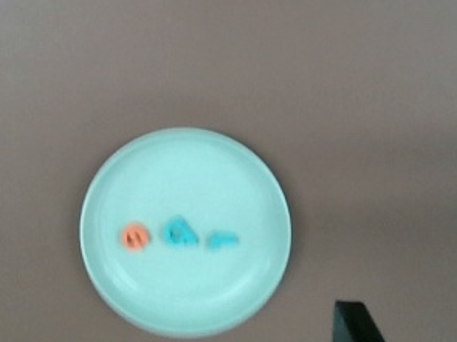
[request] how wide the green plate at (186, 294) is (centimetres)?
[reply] about 20.1 cm
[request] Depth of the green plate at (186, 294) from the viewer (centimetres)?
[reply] about 58.7 cm
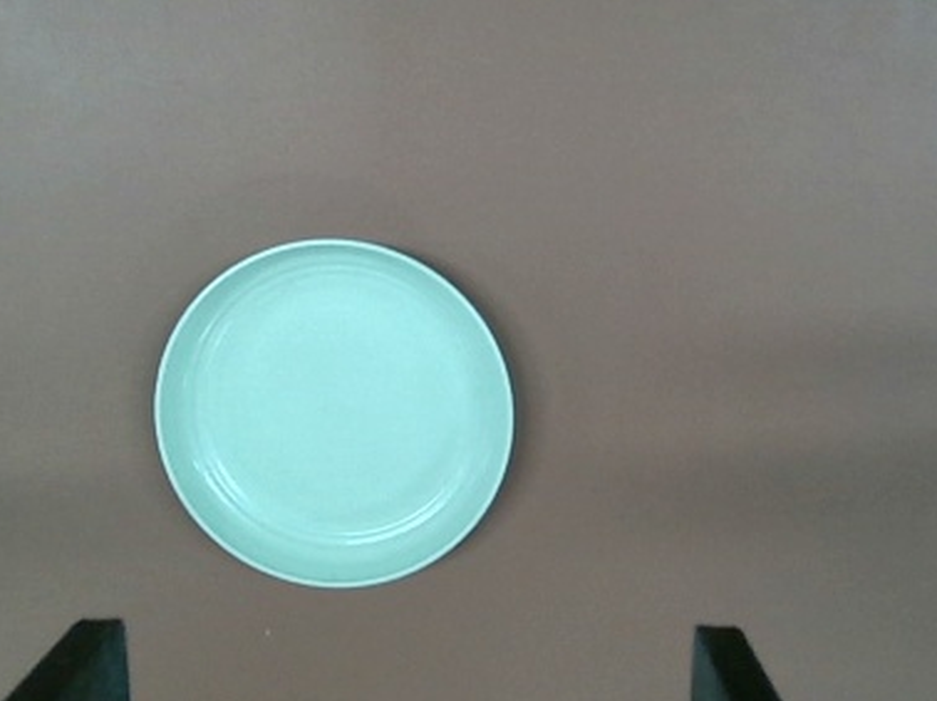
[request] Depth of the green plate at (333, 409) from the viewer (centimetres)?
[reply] about 55.0 cm
